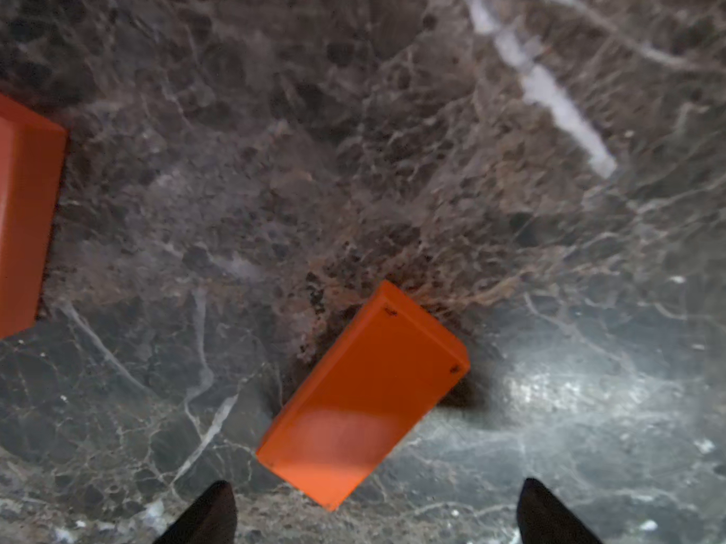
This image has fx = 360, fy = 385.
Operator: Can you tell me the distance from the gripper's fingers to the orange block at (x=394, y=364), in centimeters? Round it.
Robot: approx 3 centimeters
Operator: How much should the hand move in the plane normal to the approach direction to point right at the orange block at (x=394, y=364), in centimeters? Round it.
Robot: right by 1 centimeter and up by 3 centimeters
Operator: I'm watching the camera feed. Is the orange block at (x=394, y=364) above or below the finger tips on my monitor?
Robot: above
